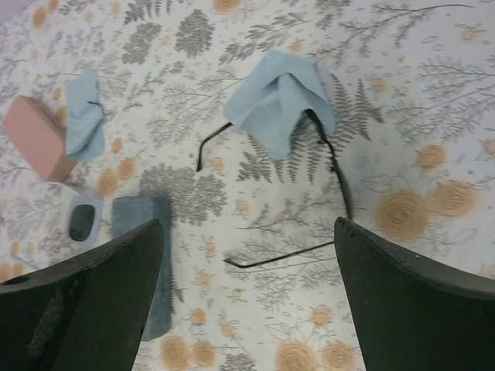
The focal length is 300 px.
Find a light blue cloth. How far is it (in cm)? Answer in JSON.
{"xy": [282, 88], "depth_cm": 26.7}
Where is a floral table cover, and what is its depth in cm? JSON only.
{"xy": [406, 67], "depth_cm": 27.1}
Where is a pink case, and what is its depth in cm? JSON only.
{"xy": [33, 131], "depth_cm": 45.1}
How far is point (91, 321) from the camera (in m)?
0.083
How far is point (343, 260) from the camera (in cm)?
13.6
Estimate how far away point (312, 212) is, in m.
0.296
